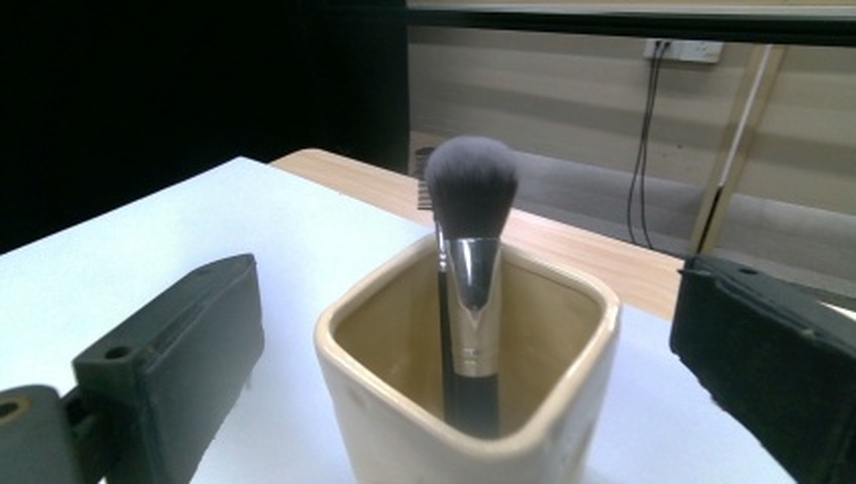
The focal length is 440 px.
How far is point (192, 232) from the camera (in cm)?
40.8
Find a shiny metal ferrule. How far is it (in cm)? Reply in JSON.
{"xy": [473, 253], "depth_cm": 16.2}
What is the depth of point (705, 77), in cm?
111.0
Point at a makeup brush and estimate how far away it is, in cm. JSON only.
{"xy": [471, 172], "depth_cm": 15.6}
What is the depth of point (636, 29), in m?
0.816
